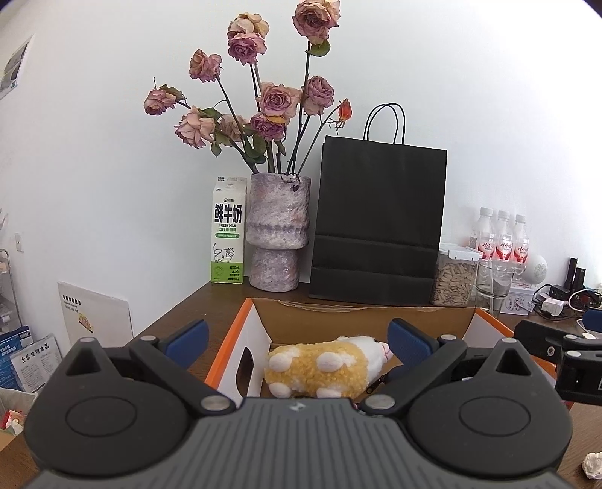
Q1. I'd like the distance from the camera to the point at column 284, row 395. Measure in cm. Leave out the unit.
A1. 24.0

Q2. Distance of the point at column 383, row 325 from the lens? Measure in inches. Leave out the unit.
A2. 13.7

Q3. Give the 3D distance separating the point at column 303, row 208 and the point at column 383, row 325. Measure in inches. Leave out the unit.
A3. 11.5

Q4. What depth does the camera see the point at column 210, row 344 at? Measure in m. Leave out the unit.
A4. 0.355

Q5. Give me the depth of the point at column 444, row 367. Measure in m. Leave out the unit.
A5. 0.073

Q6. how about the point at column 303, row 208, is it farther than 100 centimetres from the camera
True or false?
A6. false

